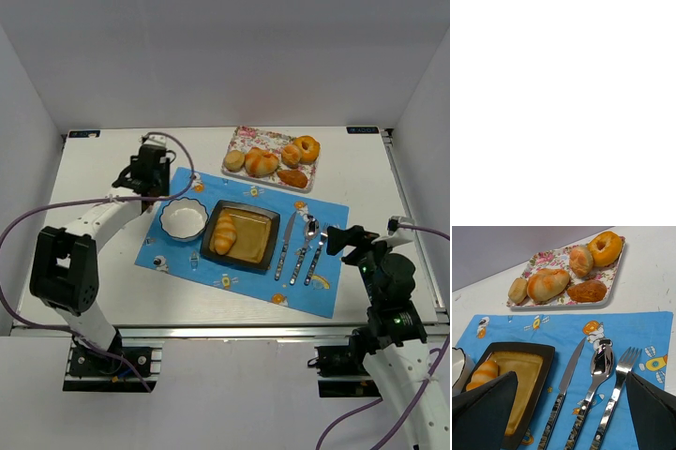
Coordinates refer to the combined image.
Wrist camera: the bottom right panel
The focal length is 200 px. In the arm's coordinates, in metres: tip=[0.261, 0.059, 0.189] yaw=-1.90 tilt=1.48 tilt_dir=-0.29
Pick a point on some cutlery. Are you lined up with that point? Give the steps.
Cutlery: at (600, 377)
Spot straight below the gripper: (626, 430)
Offset right in the picture ≈ -0.030 m
Offset up in the picture ≈ 0.084 m
Picture right, in the arm's axes = (cos(yaw), sin(yaw)) = (cos(-1.90), sin(-1.90)) = (-0.323, -0.946)
Picture up, in the arm's axes = (-sin(yaw), cos(yaw)) = (0.946, -0.323)
Move = offset right × picture right + offset up × picture up = -0.030 × (-0.323, -0.946) + 0.084 × (0.946, -0.323) = (0.089, 0.001) m
New position = tip + move = (0.261, 0.059) + (0.089, 0.001) = (0.350, 0.060) m
Distance to move = √(0.089² + 0.001²) = 0.089 m
Lined up (within 0.02 m)? 0.089 ≥ 0.02, so no
